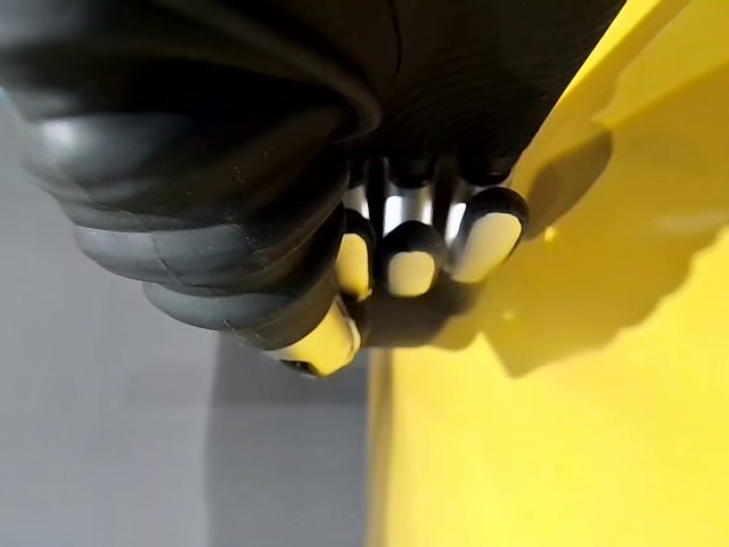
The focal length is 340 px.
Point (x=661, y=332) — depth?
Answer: About 3.4 inches from the camera.
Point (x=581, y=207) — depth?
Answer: About 4.9 inches from the camera.
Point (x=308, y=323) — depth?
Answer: About 3.2 inches from the camera.
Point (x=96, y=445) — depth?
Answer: About 20.6 inches from the camera.
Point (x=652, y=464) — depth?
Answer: About 3.3 inches from the camera.
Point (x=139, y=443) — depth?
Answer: About 20.9 inches from the camera.
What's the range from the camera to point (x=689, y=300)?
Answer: Point (x=689, y=300) sits about 3.2 inches away.
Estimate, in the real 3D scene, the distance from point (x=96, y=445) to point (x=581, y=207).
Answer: Looks like 26.8 inches.
